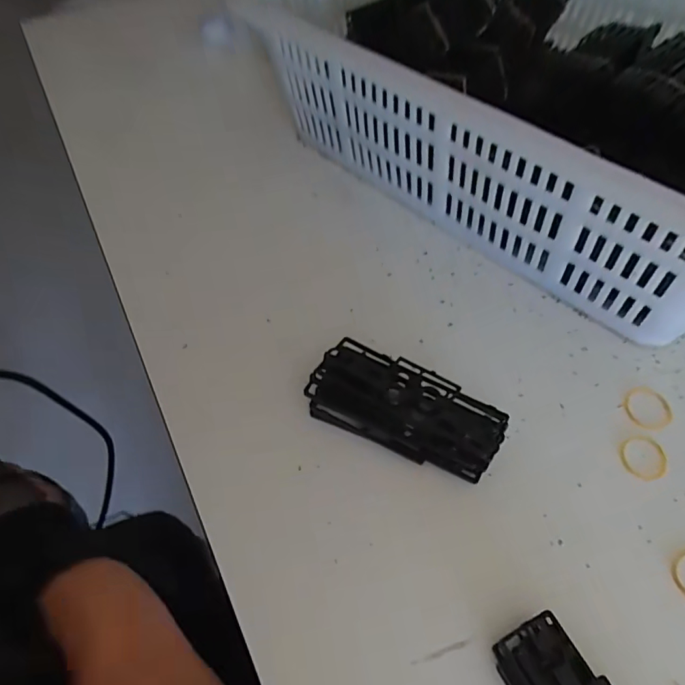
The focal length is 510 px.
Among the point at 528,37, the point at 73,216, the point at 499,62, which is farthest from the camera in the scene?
the point at 73,216

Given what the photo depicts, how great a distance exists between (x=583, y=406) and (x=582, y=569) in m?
0.109

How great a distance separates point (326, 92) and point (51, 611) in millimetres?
434

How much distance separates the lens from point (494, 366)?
0.384m

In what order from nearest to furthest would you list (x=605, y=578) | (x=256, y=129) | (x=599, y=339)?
1. (x=605, y=578)
2. (x=599, y=339)
3. (x=256, y=129)

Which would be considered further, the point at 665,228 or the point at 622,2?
the point at 622,2

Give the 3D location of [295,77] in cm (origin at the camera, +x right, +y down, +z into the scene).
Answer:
(-4.5, -25.0, 48.3)

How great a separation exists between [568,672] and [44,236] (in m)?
1.304

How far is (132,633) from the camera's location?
9.39 inches

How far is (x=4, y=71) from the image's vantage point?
0.894 m

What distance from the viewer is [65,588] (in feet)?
0.795

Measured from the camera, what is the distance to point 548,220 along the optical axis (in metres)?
0.365

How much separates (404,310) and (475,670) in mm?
251

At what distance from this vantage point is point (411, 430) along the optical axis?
330mm

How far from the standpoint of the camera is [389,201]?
1.625ft

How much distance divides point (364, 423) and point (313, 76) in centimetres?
32.9

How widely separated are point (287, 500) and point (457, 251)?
0.252m

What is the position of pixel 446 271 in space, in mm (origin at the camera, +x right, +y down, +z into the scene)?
(89, -61, 438)

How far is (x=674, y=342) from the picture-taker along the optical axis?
39.3 centimetres

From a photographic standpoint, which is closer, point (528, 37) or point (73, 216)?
point (528, 37)

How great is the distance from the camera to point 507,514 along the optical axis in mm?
320

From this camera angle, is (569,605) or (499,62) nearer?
(569,605)

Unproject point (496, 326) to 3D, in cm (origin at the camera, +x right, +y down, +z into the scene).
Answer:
(12.3, -1.3, 40.6)
